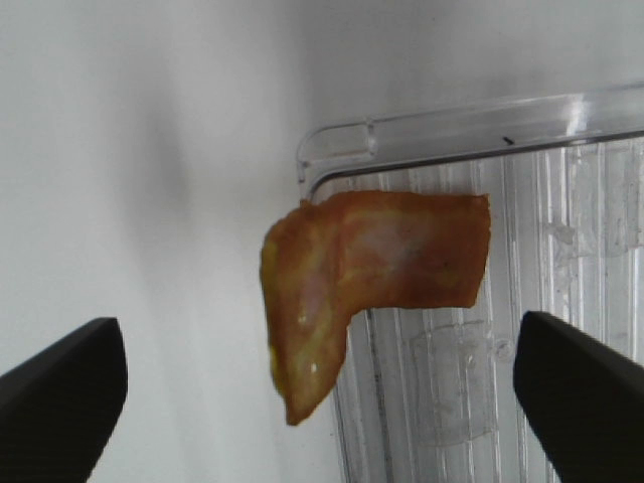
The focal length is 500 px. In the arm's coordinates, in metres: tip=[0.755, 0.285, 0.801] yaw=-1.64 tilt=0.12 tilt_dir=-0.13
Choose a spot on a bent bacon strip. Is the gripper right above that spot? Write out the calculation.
Bent bacon strip: at (373, 262)
Going straight down, the gripper lands at: (319, 350)
Offset right in the image ≈ 0.021 m
Offset up in the image ≈ 0.002 m
Image right, in the arm's axes = (cos(yaw), sin(yaw)) = (cos(-1.64), sin(-1.64)) = (-0.069, -0.998)
Image up, in the arm's axes = (-sin(yaw), cos(yaw)) = (0.998, -0.069)
Move = offset right × image right + offset up × image up = 0.021 × (-0.069, -0.998) + 0.002 × (0.998, -0.069) = (0.001, -0.021) m
Goal = tip + move = (0.755, 0.285) + (0.001, -0.021) = (0.756, 0.264) m
Length of the move = √(0.001² + (-0.021)²) = 0.021 m
Lined up (within 0.02 m)? 0.021 ≥ 0.02, so no
